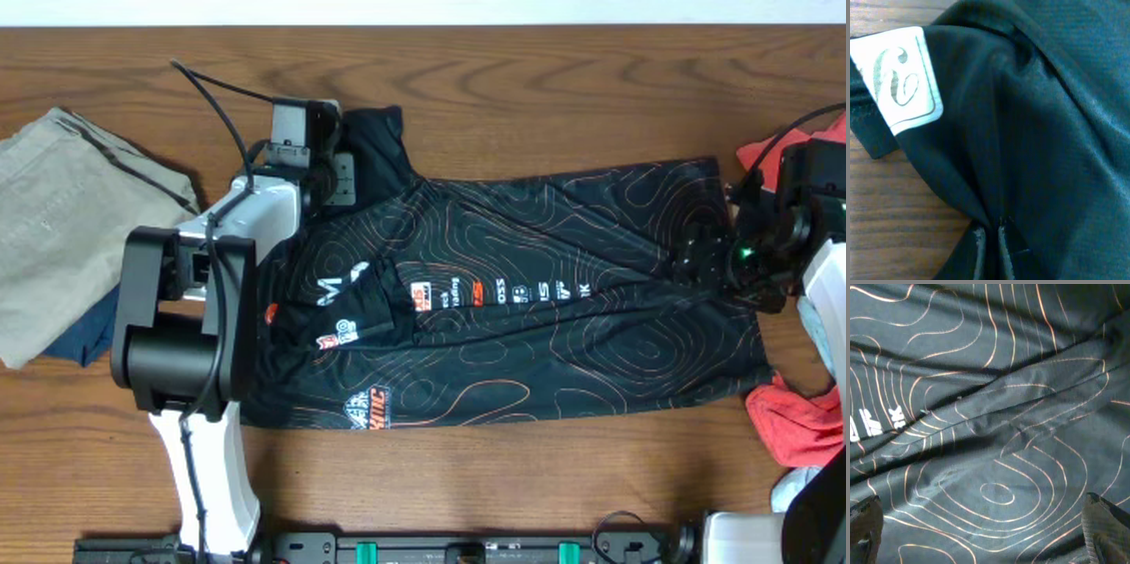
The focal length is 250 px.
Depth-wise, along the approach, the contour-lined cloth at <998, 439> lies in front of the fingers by 4.2 inches.
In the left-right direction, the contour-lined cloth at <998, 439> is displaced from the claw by 0.6 inches to the right.
